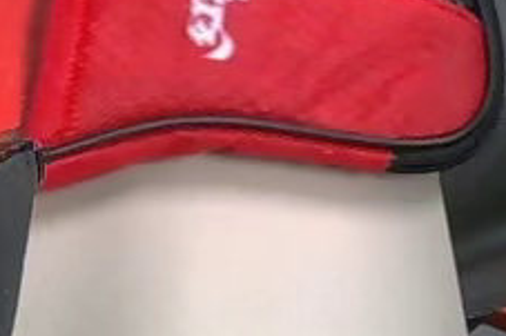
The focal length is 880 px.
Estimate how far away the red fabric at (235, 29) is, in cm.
24.9
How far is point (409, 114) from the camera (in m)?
0.240
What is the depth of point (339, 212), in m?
0.239
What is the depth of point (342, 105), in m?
0.238
